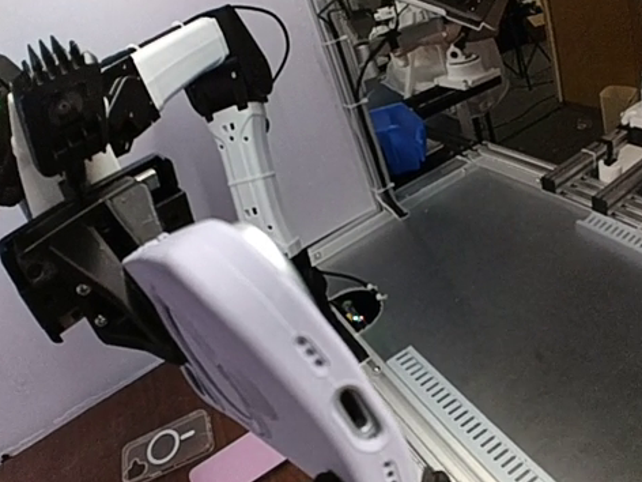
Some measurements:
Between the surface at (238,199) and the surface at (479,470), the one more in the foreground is the surface at (479,470).
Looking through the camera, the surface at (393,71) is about 58.2 inches away.
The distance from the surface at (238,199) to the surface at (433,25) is 19.8 inches.
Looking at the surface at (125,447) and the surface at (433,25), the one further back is the surface at (433,25).
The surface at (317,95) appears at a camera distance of 29.0 inches.
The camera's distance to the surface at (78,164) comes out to 7.0 inches.
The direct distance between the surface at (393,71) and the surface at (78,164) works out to 57.2 inches.
